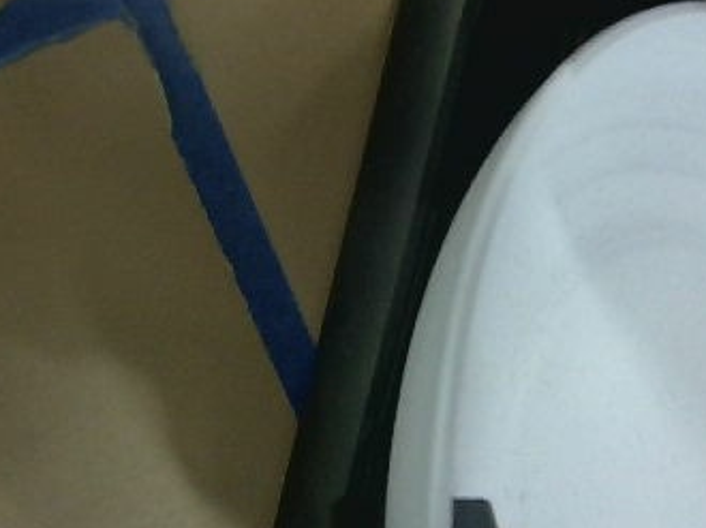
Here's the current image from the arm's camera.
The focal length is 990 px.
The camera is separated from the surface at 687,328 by 8.3 in.
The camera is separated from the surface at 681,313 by 8.3 in.
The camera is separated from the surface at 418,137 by 8.0 in.
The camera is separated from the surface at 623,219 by 7.7 in.
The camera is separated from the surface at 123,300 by 7.6 in.
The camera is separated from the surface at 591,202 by 7.4 in.
